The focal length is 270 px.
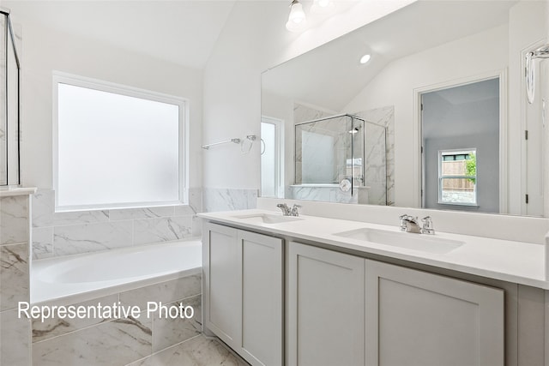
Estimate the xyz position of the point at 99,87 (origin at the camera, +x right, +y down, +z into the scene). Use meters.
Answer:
(-1.63, -0.89, 2.51)

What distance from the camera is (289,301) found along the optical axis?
1.30m

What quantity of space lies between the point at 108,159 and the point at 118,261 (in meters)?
0.96

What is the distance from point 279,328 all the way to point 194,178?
84.4 inches

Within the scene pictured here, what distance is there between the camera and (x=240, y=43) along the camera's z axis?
2.63 meters

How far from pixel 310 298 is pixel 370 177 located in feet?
2.59

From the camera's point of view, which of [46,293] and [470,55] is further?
[46,293]

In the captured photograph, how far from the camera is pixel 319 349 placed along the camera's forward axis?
1173 millimetres

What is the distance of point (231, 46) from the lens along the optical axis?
2.74 meters

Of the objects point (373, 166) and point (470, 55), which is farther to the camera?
point (373, 166)

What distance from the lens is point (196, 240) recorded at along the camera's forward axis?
9.70ft

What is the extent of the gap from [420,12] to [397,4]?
0.47ft

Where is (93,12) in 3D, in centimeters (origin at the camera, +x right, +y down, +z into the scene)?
(-153, -144, 227)

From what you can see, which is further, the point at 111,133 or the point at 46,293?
the point at 111,133

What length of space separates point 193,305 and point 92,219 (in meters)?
1.26

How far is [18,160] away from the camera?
6.50 ft

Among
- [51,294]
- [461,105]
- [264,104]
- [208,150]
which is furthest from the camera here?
[208,150]

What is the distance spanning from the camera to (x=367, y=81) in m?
1.59

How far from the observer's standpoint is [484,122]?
3.88 feet

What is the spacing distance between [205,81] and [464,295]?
3.08 m

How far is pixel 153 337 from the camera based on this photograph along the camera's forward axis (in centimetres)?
178

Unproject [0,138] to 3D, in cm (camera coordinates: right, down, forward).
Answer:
(-170, -28, 167)

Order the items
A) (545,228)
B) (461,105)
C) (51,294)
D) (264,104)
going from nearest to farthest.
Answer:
(545,228) < (461,105) < (51,294) < (264,104)
